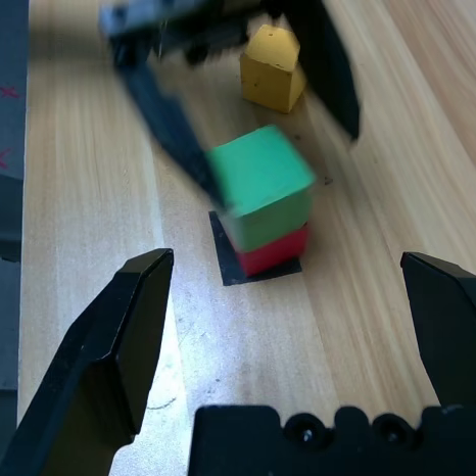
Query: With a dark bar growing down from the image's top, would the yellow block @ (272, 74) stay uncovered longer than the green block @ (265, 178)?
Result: no
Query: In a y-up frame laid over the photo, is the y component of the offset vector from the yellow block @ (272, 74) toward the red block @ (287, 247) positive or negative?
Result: negative
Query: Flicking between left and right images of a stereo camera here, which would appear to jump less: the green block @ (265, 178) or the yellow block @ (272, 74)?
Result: the yellow block
